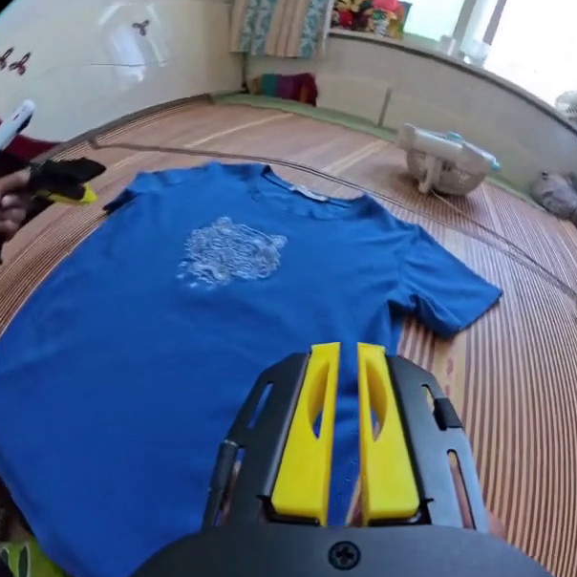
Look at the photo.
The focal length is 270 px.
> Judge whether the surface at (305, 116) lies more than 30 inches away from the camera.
yes
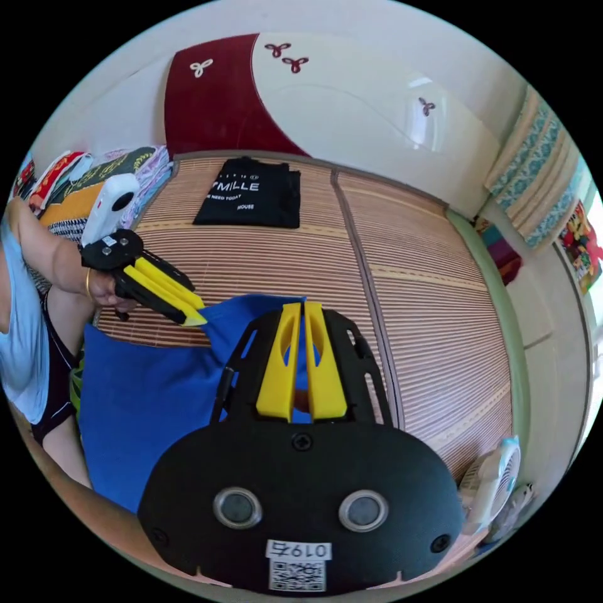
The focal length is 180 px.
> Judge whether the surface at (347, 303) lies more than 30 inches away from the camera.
no
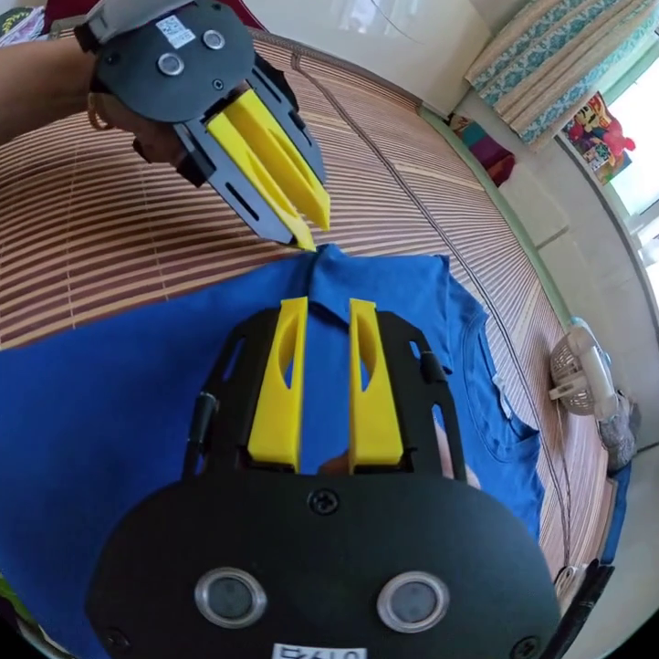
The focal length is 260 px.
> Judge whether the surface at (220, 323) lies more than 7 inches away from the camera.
yes
